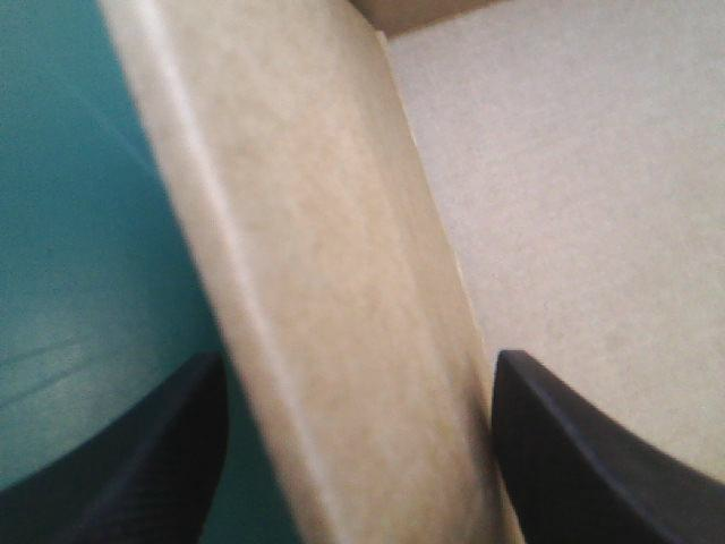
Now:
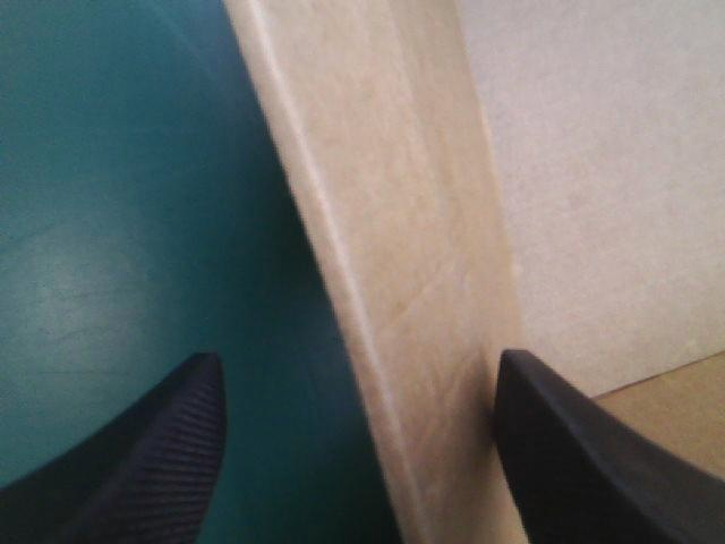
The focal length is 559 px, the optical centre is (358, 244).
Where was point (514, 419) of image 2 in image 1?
on the gripper
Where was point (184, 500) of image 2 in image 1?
on the gripper
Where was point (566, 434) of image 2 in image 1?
on the gripper
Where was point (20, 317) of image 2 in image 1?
out of view
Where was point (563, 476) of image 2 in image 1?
on the gripper
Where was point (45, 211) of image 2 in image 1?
out of view
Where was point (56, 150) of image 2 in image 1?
out of view
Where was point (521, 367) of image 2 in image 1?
on the gripper
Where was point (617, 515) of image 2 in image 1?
on the gripper
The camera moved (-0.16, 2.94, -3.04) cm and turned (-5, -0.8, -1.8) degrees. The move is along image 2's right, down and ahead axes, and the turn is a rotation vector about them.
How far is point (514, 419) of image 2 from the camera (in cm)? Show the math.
Same point in image 1: it moves with the camera, so can't triangulate
Depth ≈ 10.7 cm
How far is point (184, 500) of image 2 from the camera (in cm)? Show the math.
Same point in image 1: it moves with the camera, so can't triangulate
Depth ≈ 9.6 cm
